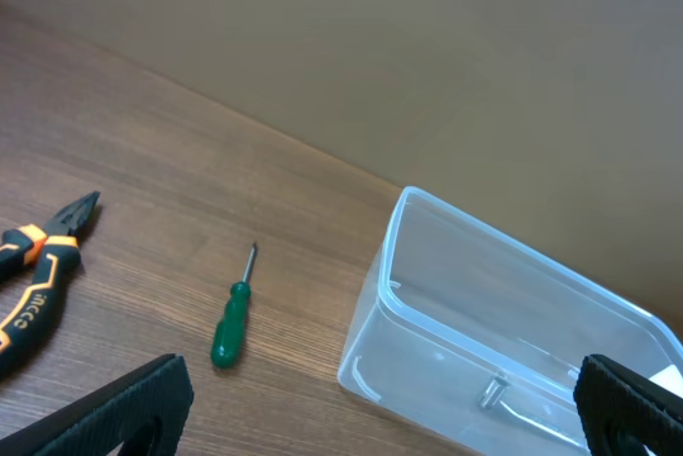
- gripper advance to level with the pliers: 6.1 inches
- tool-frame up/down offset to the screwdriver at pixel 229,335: 4.3 inches down
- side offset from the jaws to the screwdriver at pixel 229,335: 4.1 inches left
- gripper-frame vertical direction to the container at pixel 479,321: Down
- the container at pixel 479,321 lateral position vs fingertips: 3.9 inches right
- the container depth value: 17.3 inches
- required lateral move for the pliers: Left
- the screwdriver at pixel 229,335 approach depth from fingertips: 5.6 inches
